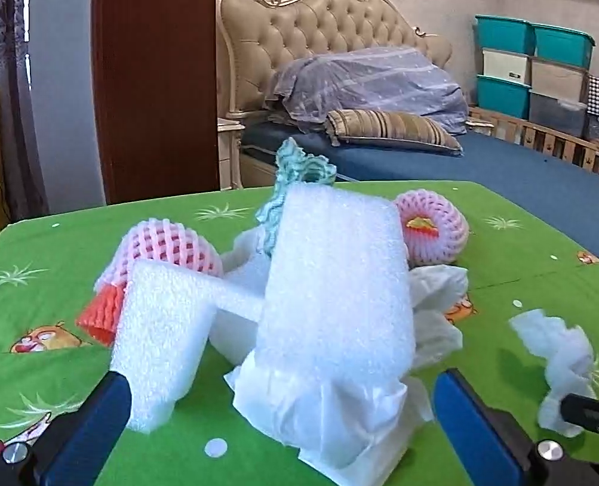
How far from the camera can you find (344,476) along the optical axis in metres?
0.14

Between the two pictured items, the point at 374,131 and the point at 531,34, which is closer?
the point at 374,131

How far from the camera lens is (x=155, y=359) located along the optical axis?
14.4 centimetres

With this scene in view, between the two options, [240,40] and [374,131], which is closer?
[374,131]

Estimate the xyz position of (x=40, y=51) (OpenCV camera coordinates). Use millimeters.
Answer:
(-997, -783, 1037)

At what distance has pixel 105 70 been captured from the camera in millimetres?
619

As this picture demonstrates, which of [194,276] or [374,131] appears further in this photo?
[374,131]

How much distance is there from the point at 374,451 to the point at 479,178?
1215 millimetres

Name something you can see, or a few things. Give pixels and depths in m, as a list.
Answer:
- wrapper [332, 417]: 0.119 m
- white foam block [338, 297]: 0.119 m

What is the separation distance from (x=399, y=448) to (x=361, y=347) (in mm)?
83

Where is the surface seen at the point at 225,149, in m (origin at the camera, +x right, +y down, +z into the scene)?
(-0.355, -0.456, 1.734)

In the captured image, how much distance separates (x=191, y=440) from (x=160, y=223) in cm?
13.6

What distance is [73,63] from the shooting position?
3.662 ft

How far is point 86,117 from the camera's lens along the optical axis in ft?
4.03

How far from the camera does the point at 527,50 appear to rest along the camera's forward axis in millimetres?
2582

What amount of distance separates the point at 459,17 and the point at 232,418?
12.613 ft

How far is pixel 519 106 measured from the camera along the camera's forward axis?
9.286 ft

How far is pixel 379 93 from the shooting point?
1.80m
